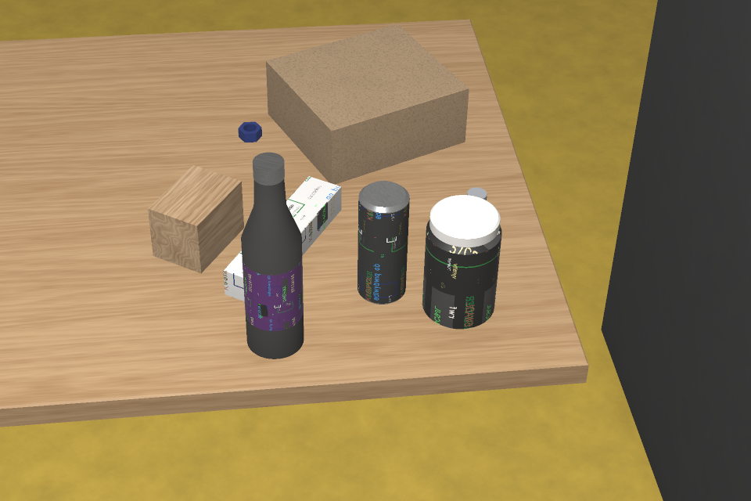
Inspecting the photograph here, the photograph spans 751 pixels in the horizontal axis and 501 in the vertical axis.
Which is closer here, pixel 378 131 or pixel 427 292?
pixel 427 292

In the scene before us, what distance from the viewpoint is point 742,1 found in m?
1.656

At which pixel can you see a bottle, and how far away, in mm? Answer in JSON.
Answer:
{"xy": [272, 265], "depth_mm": 1321}

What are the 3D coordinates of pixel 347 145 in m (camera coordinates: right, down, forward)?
(-0.033, -0.124, 1.607)

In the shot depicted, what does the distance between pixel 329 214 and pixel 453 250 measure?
0.788 feet

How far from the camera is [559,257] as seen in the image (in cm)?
254.2

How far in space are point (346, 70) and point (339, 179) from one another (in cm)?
14.7

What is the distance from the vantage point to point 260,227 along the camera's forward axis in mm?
1305

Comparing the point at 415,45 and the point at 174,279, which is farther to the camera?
the point at 415,45

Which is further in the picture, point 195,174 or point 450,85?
point 450,85

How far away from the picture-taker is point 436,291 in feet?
4.642

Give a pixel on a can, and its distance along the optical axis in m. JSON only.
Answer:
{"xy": [382, 242], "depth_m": 1.409}

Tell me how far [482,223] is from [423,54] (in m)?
0.405

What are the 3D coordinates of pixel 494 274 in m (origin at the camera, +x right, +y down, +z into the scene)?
(0.123, 0.025, 1.409)

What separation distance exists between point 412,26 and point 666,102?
1.265 ft

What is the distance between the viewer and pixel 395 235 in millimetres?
1407

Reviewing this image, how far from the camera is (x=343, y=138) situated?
1597 millimetres

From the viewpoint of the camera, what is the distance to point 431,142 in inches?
65.95

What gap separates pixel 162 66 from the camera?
1.830 meters
